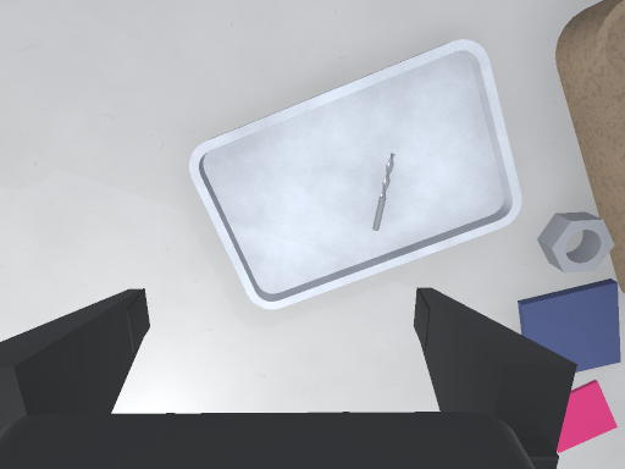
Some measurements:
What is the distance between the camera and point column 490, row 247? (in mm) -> It's 326 millimetres away.
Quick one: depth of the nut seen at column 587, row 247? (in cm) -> It's 31.8 centimetres away.
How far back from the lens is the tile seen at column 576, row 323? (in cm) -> I'd say 33.9 centimetres.
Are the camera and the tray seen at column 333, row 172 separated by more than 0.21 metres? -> yep
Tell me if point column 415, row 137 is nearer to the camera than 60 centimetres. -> yep
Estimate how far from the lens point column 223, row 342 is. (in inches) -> Roughly 13.6 inches from the viewpoint.
